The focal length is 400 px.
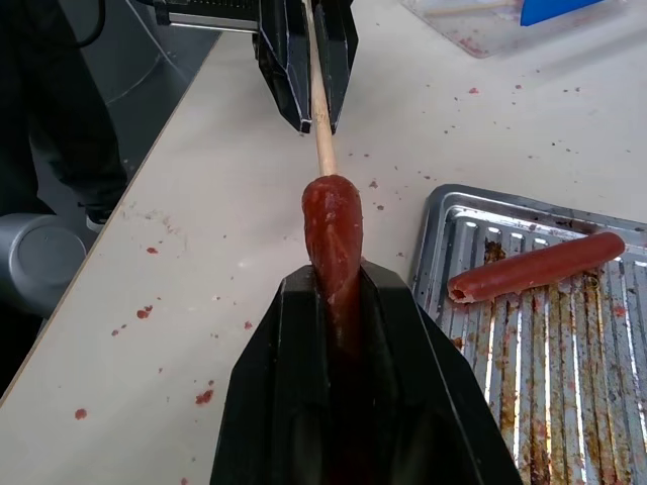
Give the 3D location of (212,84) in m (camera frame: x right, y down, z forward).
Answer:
(-0.079, -0.116, 0.295)

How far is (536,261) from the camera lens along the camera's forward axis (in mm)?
192

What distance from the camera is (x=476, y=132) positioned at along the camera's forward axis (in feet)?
0.881

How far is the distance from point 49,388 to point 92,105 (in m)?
0.805

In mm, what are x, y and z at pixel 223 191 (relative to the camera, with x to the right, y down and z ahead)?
(-56, -29, 236)

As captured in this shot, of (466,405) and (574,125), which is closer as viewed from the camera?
(466,405)

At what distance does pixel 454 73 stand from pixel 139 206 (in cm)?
24.7

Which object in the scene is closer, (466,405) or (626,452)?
(466,405)

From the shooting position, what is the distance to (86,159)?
87.1 cm

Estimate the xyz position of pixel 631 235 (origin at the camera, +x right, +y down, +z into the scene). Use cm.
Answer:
(16.7, -0.3, 21.1)

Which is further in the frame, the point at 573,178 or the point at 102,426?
the point at 573,178

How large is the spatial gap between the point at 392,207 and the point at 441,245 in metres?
0.036

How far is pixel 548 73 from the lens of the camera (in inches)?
12.16

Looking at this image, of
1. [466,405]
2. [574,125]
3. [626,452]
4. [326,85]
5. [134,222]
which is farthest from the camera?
[574,125]

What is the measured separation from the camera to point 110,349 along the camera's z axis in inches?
7.15

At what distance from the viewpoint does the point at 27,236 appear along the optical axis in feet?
1.090

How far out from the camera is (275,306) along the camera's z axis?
78 mm

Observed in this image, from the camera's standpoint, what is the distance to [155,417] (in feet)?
0.544

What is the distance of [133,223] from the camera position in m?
0.222

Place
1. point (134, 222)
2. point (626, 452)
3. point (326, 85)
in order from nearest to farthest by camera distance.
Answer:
point (326, 85)
point (626, 452)
point (134, 222)

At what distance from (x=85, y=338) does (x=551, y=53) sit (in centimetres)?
38.6

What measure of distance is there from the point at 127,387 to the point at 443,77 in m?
0.290

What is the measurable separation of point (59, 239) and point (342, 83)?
331mm
